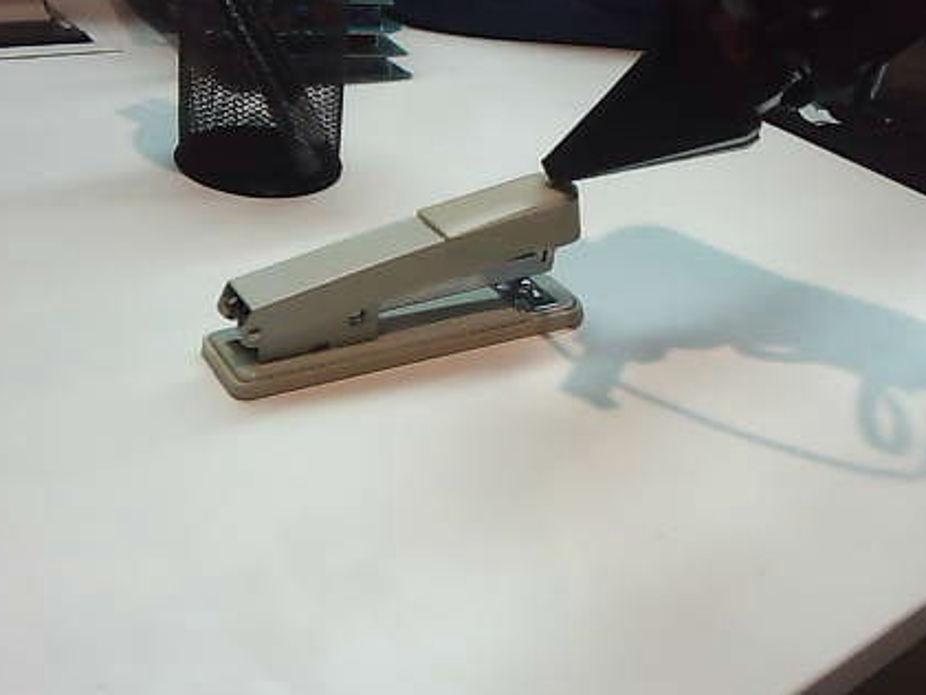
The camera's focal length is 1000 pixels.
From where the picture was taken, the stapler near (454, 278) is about 381 mm away.
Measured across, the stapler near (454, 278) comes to 51 mm.
